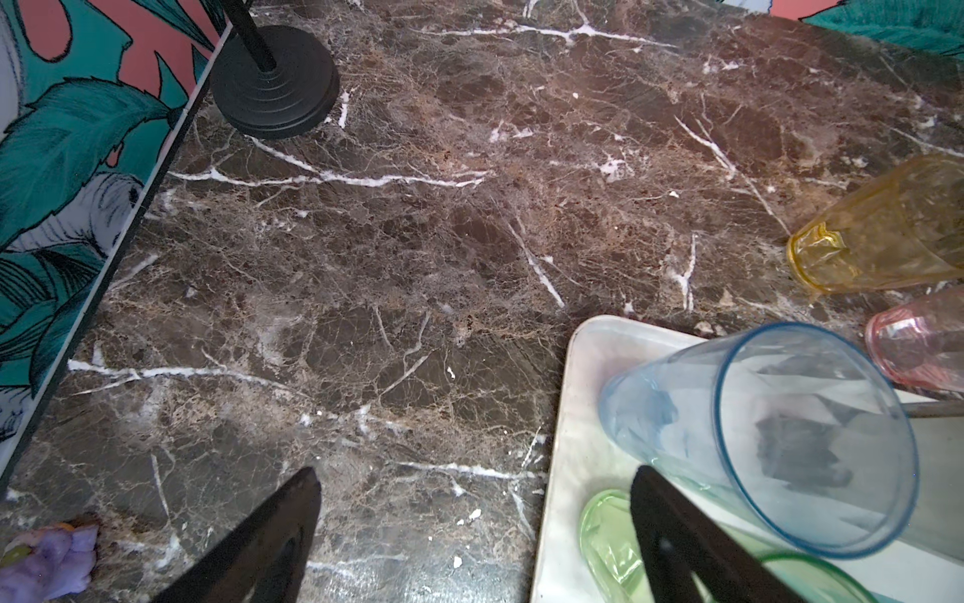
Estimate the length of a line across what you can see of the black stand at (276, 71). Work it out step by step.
Actual size ≈ 11.2 cm
Opposite edges: (214, 63), (339, 81)
Size in the image = √((339 - 214)² + (81 - 63)²) = 126 px
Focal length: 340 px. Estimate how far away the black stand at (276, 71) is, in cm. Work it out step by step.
Distance = focal length × actual size / size in the image = 340 × 11.2 / 126 = 30.2 cm
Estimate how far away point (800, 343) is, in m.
0.150
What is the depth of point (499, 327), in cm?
28.2
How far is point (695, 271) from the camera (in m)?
0.306
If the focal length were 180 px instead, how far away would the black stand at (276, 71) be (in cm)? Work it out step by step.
Distance = focal length × actual size / size in the image = 180 × 11.2 / 126 = 16.0 cm
